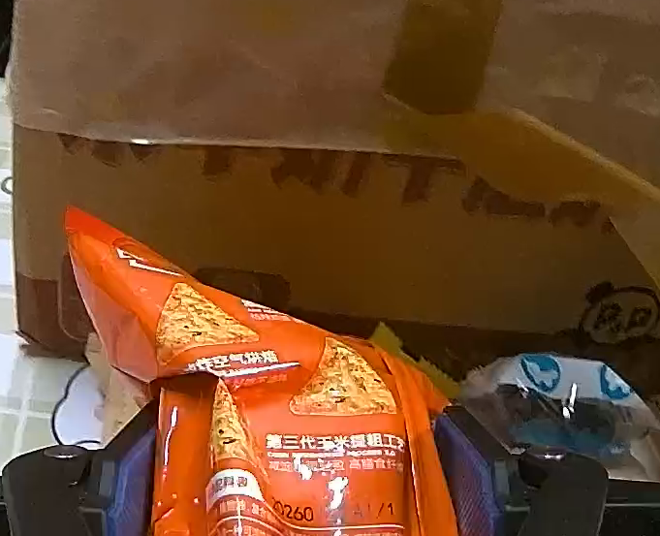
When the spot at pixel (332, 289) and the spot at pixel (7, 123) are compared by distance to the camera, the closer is the spot at pixel (332, 289).
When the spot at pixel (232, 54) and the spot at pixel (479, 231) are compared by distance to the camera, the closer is the spot at pixel (232, 54).
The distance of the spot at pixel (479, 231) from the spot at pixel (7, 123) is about 0.28 m.
